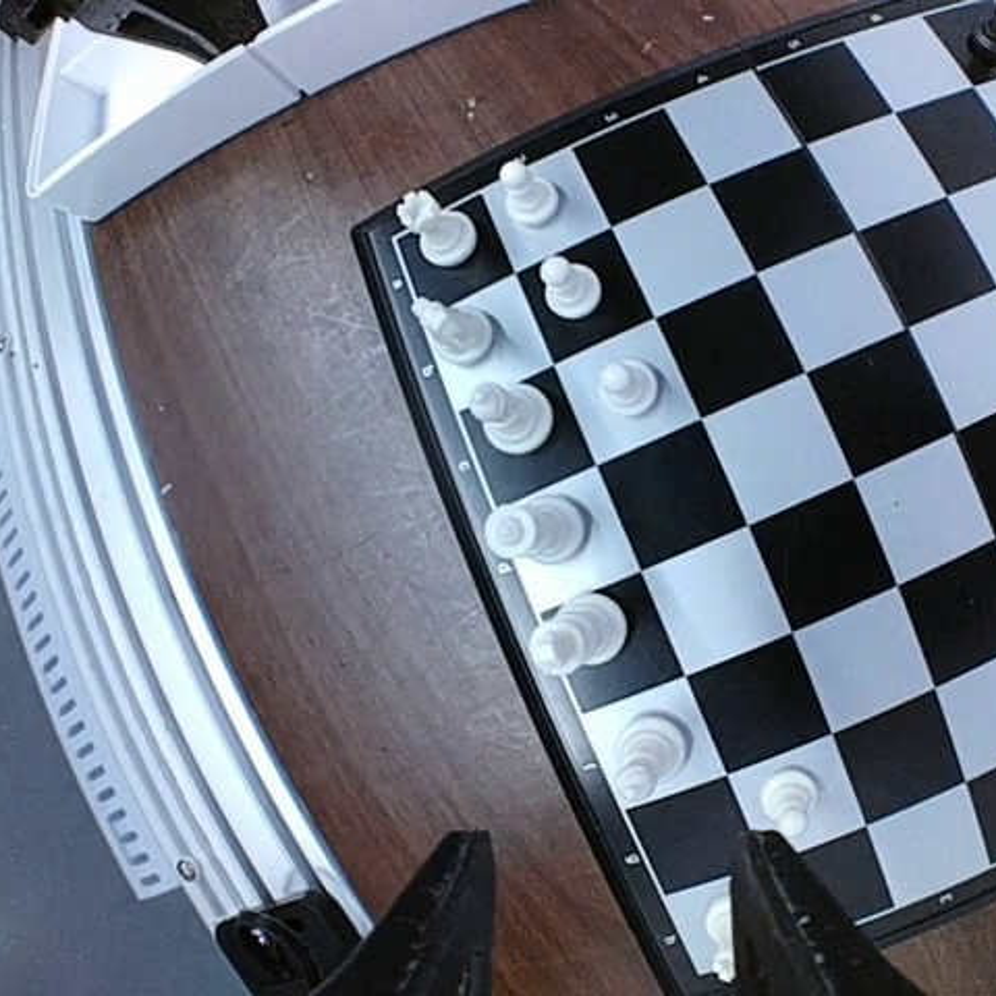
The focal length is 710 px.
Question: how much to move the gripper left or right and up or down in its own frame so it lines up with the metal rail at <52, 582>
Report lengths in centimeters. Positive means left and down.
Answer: [25.6, 5.3]

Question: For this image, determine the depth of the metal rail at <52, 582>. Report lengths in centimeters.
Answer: 25.6

